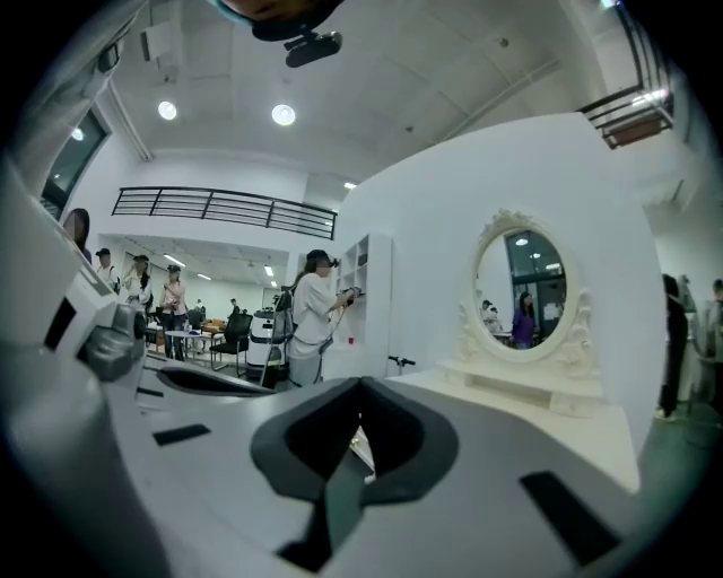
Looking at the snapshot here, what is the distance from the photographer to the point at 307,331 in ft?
3.872

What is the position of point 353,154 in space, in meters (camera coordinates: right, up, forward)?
(-0.267, 3.716, 3.877)

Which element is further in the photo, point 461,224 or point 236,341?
point 236,341

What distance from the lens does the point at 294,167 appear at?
12.479 feet

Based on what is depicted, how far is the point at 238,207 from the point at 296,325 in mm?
3729

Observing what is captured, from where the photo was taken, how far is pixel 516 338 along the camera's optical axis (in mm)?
586

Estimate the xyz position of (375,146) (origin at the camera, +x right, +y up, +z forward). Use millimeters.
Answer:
(341, 3892, 3748)

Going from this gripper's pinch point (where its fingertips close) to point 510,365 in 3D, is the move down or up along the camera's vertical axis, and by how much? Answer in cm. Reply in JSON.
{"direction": "down", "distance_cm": 26.9}

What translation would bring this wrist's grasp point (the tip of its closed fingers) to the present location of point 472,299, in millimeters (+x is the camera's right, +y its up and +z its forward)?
(585, 8, 700)

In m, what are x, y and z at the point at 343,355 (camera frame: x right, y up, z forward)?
(-0.153, -0.517, 1.325)

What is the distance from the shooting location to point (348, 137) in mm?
3423

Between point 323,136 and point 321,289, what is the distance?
439.3 cm

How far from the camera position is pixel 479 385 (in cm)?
65.4

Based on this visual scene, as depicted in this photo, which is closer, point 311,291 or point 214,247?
point 311,291

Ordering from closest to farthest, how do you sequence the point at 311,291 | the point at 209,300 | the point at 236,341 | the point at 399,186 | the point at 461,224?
the point at 461,224 < the point at 311,291 < the point at 399,186 < the point at 236,341 < the point at 209,300

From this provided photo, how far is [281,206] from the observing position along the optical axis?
3.574 metres

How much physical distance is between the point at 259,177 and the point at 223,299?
3.621 m

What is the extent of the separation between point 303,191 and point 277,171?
3.124ft

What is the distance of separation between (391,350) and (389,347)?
0.141 ft

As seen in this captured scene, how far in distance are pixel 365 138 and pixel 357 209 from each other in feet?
9.019

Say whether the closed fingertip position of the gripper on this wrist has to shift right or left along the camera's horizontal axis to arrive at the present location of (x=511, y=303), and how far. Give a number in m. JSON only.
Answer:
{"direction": "right", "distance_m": 0.692}

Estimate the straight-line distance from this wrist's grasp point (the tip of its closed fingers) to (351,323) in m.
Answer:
1.942

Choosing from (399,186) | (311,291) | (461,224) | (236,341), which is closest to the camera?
(461,224)

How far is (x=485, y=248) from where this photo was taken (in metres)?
0.771

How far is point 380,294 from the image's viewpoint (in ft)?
4.898

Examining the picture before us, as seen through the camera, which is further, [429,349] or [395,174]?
[395,174]

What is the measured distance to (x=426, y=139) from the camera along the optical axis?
11.406 feet
